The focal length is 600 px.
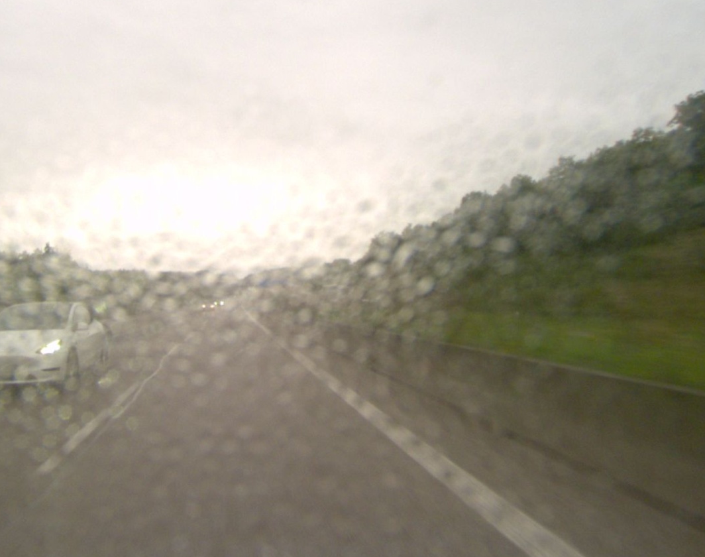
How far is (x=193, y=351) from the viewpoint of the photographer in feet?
61.6

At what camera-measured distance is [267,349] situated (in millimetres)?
19190

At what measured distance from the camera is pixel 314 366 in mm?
14674

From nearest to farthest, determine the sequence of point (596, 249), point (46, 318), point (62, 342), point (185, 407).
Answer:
1. point (185, 407)
2. point (62, 342)
3. point (46, 318)
4. point (596, 249)

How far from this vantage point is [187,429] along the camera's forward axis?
746 centimetres

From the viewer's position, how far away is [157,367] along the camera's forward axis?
564 inches

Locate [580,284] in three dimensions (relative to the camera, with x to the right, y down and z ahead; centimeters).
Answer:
(1728, 65, 5392)

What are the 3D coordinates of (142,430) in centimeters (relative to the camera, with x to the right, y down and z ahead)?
(-277, 199, 739)

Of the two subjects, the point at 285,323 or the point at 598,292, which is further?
the point at 598,292

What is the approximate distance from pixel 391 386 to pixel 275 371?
11.2 feet

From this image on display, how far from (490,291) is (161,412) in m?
62.0

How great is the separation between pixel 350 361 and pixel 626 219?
196 feet

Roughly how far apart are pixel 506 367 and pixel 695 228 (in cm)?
4992

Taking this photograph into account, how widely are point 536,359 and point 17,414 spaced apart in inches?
285

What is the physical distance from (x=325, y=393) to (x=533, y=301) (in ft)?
154

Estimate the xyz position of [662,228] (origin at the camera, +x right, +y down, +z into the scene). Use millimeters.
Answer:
(22567, -3577, 52859)

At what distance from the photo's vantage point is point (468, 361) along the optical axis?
27.7 feet

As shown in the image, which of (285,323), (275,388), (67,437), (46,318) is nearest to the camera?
(67,437)

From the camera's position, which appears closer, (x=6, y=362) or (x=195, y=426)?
(x=195, y=426)

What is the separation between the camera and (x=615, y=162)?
2732 inches

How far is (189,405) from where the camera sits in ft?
30.1

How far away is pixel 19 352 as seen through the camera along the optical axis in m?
9.25
